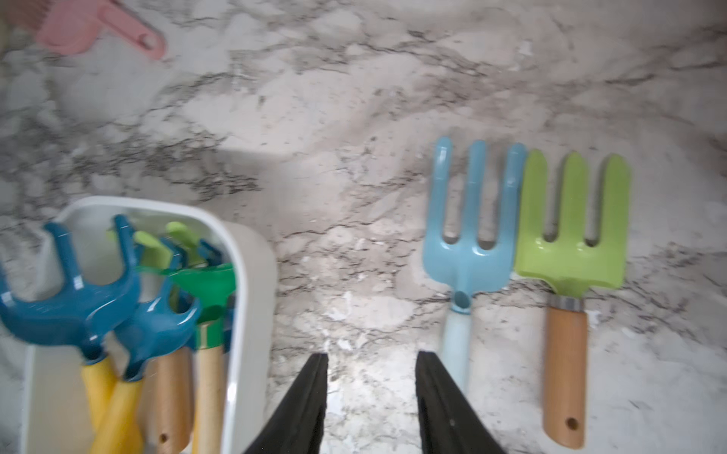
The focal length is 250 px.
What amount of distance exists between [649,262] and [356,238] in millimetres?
202

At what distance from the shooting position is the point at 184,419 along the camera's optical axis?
19.9cm

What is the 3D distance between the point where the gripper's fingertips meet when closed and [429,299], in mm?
113

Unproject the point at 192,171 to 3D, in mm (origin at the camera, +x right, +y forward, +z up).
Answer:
(-151, 225, 45)

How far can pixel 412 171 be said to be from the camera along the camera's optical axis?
198mm

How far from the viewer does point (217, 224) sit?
15.0 centimetres

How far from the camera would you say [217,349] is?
7.17 inches

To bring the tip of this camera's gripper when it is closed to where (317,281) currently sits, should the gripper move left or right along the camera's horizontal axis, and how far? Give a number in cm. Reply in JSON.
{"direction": "left", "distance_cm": 3.8}

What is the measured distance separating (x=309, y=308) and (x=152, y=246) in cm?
13.0

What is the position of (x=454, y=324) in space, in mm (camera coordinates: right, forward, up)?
(64, 178, -64)

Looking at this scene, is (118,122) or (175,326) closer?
(175,326)

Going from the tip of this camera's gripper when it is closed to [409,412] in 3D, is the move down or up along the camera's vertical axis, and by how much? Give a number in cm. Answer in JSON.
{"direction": "down", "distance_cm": 8.4}

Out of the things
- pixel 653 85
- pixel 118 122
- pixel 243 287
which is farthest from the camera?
pixel 118 122

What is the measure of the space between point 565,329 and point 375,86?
209 millimetres

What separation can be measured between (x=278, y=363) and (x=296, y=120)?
0.624 ft

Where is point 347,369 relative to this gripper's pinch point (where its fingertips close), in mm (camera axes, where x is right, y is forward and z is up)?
(-13, 110, -57)

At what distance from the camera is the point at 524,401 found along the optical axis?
18.5 cm

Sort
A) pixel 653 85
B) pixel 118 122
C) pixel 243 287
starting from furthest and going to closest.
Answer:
pixel 118 122
pixel 653 85
pixel 243 287

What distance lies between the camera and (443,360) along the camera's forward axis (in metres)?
0.179

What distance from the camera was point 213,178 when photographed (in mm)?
222

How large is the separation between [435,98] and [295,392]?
19.8cm

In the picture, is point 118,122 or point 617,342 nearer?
point 617,342

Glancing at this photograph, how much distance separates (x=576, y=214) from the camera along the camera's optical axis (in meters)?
0.175

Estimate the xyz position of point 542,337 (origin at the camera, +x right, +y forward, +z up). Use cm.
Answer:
(12.9, 18.3, -7.5)

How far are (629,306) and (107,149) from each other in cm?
44.3

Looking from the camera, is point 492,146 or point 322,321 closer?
point 492,146

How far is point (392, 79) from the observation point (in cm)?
20.1
